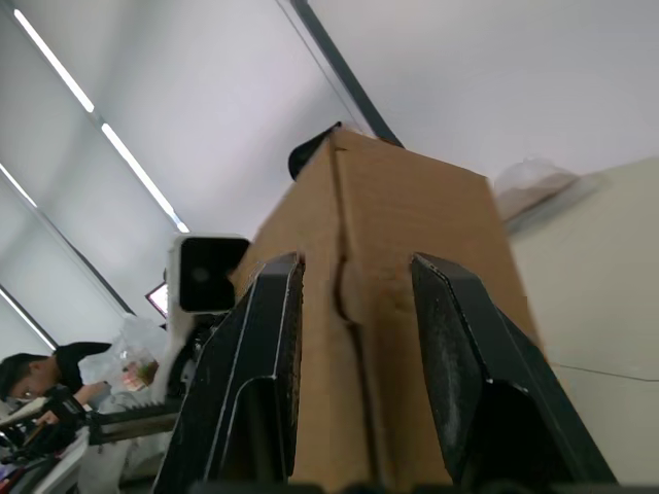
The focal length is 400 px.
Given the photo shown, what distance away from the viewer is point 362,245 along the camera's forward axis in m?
0.10

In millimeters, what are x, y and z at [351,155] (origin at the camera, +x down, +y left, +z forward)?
(-25, -7, 117)

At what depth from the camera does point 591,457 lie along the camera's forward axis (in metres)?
0.06

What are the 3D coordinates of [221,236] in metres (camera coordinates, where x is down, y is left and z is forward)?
(-0.004, 0.062, 0.241)

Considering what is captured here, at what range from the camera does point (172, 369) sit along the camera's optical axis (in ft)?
0.70

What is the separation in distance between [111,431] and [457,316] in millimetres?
171

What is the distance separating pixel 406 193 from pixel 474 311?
60 mm

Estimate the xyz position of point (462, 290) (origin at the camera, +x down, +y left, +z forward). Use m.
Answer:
(0.009, -0.025, 0.074)

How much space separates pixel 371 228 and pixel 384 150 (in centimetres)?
3.0

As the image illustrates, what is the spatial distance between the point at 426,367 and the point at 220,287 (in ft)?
0.54

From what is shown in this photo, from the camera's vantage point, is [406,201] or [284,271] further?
[406,201]

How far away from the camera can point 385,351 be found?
0.308 ft

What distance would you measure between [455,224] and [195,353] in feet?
0.50

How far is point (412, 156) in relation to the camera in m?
0.13

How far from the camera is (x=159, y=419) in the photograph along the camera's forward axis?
0.19m

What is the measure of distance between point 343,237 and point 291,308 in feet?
0.12

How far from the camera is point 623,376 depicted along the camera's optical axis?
0.970ft

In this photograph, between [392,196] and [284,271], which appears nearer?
[284,271]

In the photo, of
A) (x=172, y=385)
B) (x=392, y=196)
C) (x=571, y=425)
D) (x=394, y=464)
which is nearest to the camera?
(x=571, y=425)

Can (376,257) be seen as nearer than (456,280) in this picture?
No

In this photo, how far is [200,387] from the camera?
60mm

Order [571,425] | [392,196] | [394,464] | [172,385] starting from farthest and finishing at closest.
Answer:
[172,385] → [392,196] → [394,464] → [571,425]

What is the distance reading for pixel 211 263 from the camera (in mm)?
230
